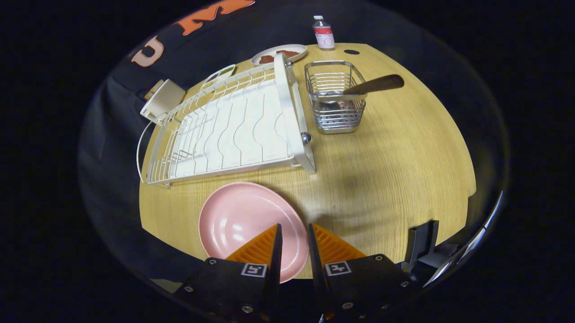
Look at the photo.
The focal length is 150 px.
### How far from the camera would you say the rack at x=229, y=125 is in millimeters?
287 mm

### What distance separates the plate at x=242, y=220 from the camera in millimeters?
206 mm

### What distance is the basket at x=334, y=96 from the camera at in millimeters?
127 mm

